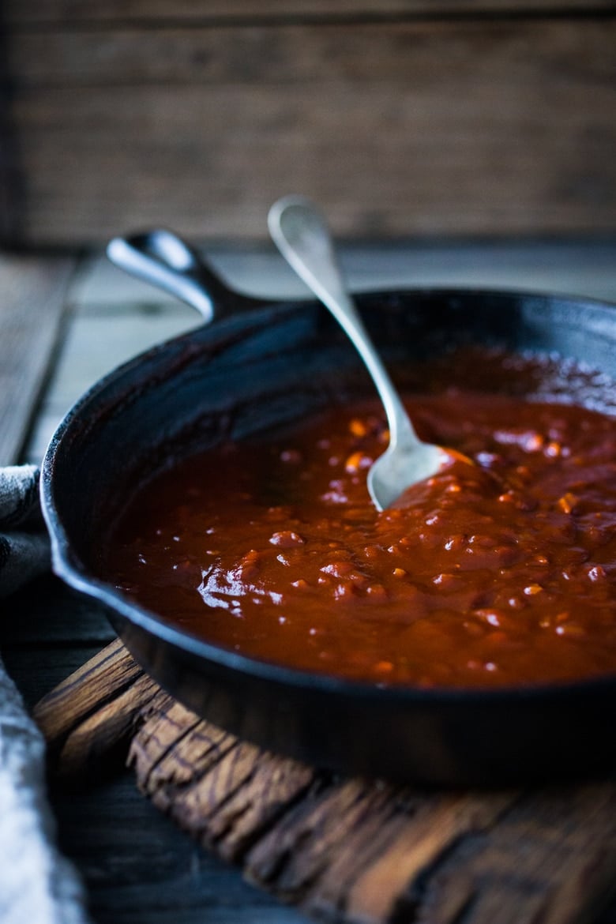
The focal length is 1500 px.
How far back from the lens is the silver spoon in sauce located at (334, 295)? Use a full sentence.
The silver spoon in sauce located at (334, 295) sits 73.7 centimetres from the camera.
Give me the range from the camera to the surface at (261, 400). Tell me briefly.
The surface at (261, 400) sits 74.4 centimetres from the camera.
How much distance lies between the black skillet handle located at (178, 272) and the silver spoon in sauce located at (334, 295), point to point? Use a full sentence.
The black skillet handle located at (178, 272) and the silver spoon in sauce located at (334, 295) are 7.8 centimetres apart.
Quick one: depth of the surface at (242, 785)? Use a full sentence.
Relative to the camera, the surface at (242, 785) sits at a depth of 55.0 centimetres.
